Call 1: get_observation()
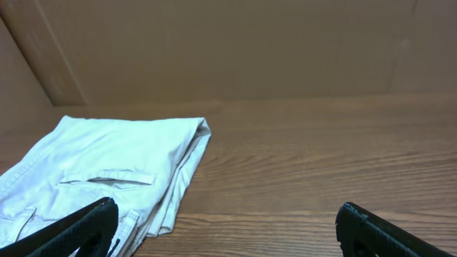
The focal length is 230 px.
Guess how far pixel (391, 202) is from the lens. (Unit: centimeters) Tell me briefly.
Looks like 29.7 centimeters.
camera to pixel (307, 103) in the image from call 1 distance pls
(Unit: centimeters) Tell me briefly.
Somewhere near 56.9 centimeters.
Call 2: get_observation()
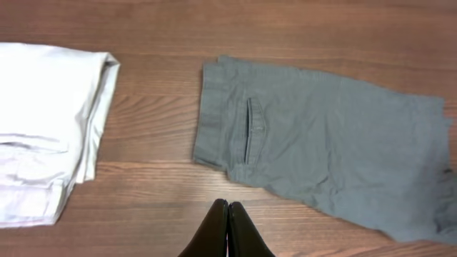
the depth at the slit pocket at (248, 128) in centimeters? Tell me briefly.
Looks like 41.1 centimeters.
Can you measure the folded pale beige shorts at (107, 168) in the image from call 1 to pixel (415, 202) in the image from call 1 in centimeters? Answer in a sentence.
That's roughly 41.4 centimeters.
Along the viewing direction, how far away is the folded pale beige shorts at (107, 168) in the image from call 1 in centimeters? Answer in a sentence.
It's 32.6 centimeters away.
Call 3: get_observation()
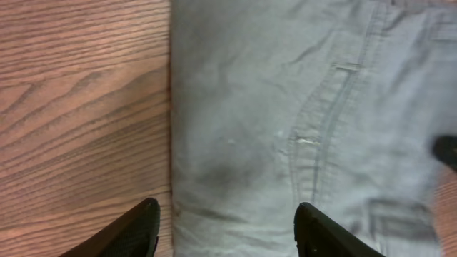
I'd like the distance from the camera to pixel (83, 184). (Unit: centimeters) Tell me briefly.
About 21.8 centimeters from the camera.
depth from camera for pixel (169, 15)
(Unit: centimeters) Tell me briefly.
Depth: 19.4 centimeters.
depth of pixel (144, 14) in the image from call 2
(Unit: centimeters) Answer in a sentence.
It's roughly 48.2 centimeters from the lens.
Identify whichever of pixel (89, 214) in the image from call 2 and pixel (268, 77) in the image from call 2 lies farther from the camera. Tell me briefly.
pixel (268, 77) in the image from call 2
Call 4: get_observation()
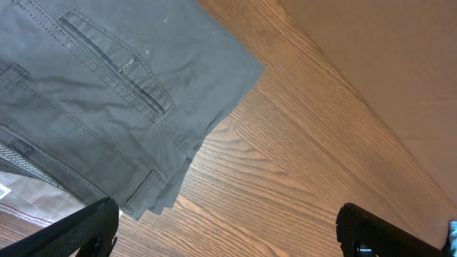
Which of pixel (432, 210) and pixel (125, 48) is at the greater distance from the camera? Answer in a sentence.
That would be pixel (432, 210).
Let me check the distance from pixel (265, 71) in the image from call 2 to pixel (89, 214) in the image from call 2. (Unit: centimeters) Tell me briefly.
Approximately 40.1 centimeters.
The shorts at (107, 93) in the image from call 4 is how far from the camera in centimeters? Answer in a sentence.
That's 23.4 centimeters.
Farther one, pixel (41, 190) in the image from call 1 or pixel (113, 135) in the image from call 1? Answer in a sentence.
Pixel (113, 135) in the image from call 1 is further away.
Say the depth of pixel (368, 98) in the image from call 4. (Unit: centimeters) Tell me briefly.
Around 51.8 centimeters.
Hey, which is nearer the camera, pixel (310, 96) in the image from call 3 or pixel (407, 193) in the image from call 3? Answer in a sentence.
It looks like pixel (310, 96) in the image from call 3 is nearer.
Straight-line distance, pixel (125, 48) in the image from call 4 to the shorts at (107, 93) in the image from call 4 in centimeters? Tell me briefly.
Best guess: 5.0 centimeters.
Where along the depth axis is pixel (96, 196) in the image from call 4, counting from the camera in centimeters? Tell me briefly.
22.7 centimeters or so.
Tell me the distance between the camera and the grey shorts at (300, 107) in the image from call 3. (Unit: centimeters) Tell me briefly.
Close to 22.9 centimeters.
